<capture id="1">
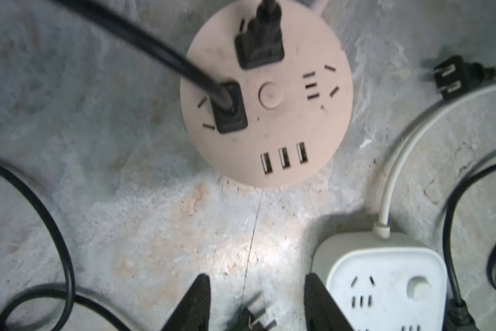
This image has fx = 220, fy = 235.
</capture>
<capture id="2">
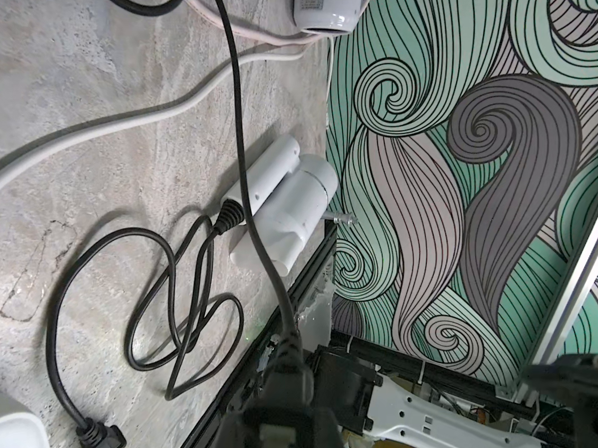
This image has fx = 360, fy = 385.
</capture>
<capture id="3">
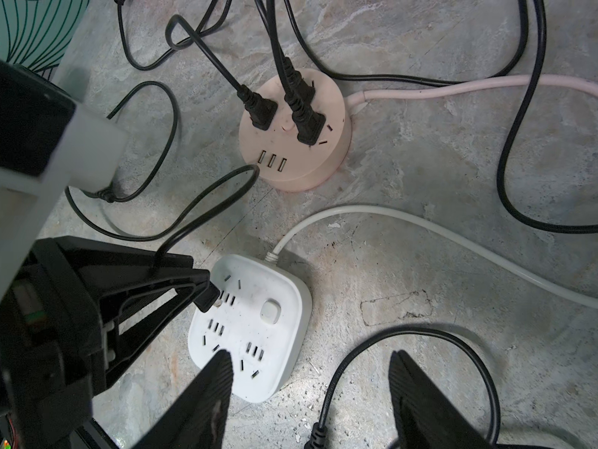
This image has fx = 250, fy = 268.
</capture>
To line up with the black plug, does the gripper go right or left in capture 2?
left
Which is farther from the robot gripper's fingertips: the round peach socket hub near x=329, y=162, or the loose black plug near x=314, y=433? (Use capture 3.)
round peach socket hub
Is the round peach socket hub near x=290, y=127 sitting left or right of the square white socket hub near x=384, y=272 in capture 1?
left
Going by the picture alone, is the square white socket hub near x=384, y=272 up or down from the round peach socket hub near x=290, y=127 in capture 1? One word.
down
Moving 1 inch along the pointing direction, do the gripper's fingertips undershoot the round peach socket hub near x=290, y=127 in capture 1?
Yes.
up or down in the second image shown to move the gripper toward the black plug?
down
